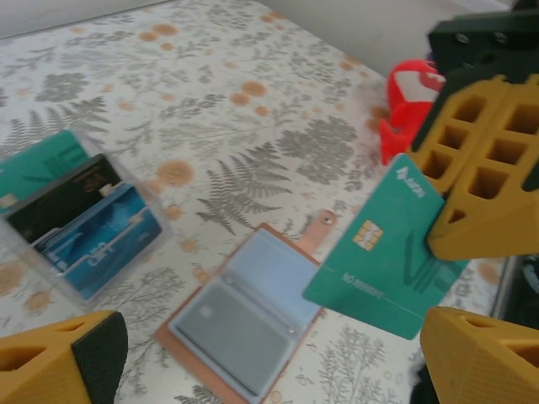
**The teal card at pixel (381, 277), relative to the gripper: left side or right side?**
right

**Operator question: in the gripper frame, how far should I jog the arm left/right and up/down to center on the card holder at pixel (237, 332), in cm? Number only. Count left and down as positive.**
2.8, 15.1

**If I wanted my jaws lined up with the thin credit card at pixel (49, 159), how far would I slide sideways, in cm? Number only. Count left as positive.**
19.2

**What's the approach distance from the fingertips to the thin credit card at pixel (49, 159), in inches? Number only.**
7.9

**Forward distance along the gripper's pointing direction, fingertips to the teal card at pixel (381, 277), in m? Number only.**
0.026

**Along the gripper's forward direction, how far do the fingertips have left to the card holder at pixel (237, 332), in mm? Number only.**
139

